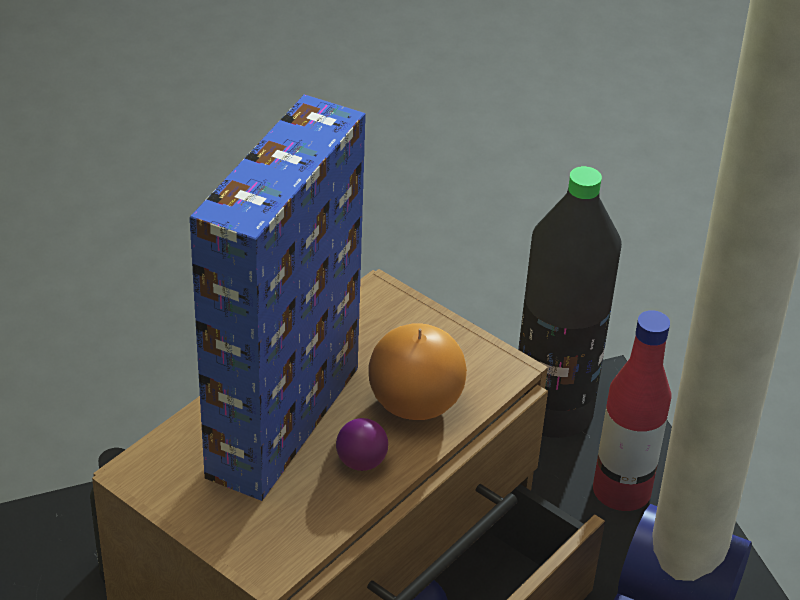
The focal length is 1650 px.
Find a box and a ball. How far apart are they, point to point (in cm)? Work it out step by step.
Box: pixel (278, 292), depth ≈ 123.1 cm
Ball: pixel (362, 444), depth ≈ 134.3 cm
Gap in the image plane ≈ 13.7 cm
Depth gap = 134.3 - 123.1 = 11.2 cm
Distance = sqrt(gap in the image plane^2 + depth gap^2) = sqrt(13.7^2 + 11.2^2) = 17.7 cm
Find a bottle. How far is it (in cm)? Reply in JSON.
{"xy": [635, 420], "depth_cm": 158.0}
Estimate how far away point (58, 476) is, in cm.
272.5
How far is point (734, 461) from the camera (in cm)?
131.2
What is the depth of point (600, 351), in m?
1.681
